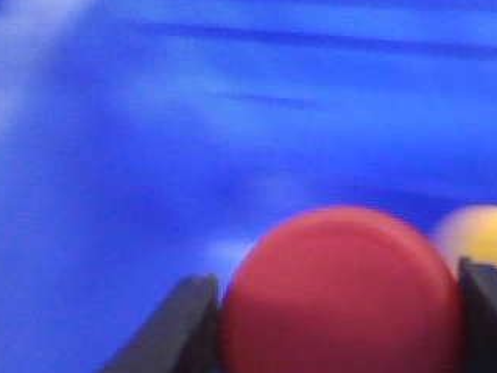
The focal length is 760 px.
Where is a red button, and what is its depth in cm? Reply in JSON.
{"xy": [340, 314], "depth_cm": 10.0}
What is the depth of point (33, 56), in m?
0.248
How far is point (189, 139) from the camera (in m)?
0.326
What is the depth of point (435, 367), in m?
0.097
